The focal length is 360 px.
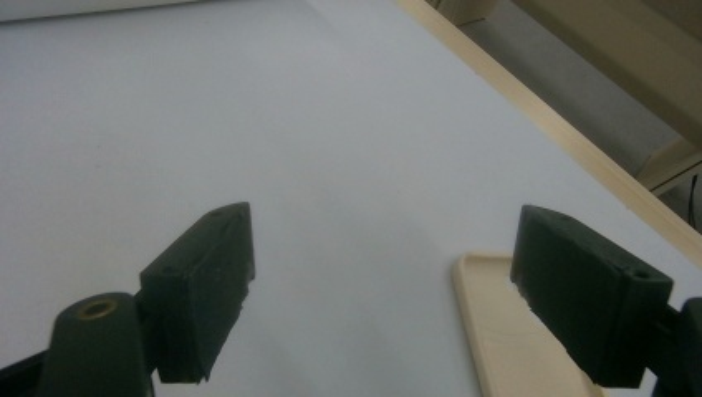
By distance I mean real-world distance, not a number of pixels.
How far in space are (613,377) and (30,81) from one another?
12.44 inches

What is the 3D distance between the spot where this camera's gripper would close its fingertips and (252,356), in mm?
116

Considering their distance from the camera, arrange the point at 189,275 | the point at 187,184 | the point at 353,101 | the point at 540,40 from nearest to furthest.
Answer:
the point at 189,275, the point at 187,184, the point at 353,101, the point at 540,40

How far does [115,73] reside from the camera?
0.815 feet

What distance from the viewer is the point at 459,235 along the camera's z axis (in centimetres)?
26.2

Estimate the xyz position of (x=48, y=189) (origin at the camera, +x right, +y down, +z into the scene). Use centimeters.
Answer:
(-16.4, -0.5, 19.4)

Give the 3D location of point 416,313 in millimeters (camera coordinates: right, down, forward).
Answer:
(40, 71, 219)

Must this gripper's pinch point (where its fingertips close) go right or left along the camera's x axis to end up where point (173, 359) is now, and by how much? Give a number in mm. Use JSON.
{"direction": "left", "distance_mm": 41}

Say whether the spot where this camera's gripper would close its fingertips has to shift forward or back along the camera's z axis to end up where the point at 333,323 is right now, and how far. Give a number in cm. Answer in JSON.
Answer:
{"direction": "forward", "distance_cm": 8.9}

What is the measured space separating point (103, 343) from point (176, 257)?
19 mm

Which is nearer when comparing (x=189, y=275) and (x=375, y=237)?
(x=189, y=275)

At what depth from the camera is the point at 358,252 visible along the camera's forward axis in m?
0.230

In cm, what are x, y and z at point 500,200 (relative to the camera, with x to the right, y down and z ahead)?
(12.3, 0.3, 29.5)

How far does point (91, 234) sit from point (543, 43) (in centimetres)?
246.5

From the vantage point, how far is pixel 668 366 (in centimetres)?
6.1

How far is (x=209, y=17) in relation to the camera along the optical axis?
0.310m

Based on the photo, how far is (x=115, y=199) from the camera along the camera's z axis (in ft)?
0.663

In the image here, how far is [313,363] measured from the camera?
7.36 inches

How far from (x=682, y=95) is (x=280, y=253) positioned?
5.198 feet

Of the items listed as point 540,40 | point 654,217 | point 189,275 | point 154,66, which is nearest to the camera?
point 189,275

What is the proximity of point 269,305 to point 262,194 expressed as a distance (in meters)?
0.072

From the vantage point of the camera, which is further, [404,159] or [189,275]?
[404,159]

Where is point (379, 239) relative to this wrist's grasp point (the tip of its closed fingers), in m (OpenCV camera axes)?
(0.011, 0.021, 0.128)

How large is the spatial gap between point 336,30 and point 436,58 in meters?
0.111

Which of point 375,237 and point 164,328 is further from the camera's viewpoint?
point 375,237

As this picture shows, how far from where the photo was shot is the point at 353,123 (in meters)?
0.293

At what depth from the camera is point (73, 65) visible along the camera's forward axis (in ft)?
0.794
